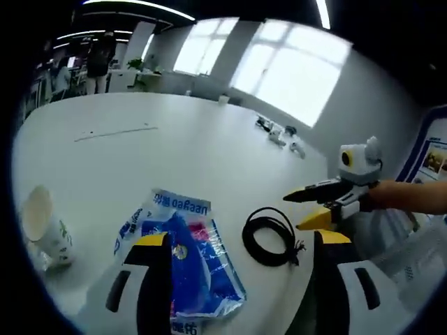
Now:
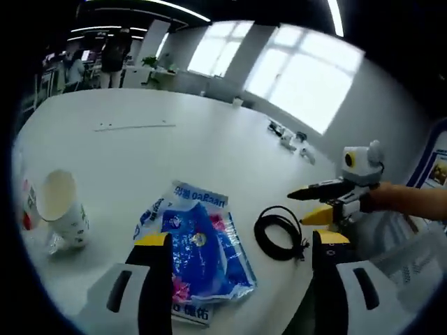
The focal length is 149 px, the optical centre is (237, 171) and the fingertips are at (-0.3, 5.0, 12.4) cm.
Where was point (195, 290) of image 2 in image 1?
[179, 307]
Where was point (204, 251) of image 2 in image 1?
[186, 265]
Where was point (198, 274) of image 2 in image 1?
[181, 289]
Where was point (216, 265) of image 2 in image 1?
[199, 280]
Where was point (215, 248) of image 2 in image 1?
[197, 261]
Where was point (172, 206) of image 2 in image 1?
[151, 216]
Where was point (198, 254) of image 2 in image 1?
[179, 268]
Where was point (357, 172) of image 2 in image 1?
[356, 171]
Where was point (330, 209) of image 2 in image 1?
[328, 212]
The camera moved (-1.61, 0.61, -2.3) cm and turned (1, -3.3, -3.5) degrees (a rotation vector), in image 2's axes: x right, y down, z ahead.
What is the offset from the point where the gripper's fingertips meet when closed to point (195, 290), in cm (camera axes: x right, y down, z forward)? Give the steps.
In image 1: (179, 307)
Lens distortion: too large to triangulate
Estimated depth ≈ 12.0 cm
Right of the camera ≈ -4.7 cm
Down from the camera ≈ 13.3 cm
Offset = (right, down, depth) − fingertips = (-4.7, 13.3, 12.0) − (-0.3, 5.0, 12.4) = (-4.4, 8.3, -0.4) cm
Between the fingers? no
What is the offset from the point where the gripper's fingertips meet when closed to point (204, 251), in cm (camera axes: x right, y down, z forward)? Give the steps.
In image 1: (186, 265)
Lens distortion: too large to triangulate
Estimated depth ≈ 16.4 cm
Right of the camera ≈ -4.2 cm
Down from the camera ≈ 10.1 cm
Offset = (right, down, depth) − fingertips = (-4.2, 10.1, 16.4) − (-0.3, 5.0, 12.4) = (-3.9, 5.1, 4.0) cm
Between the fingers? no
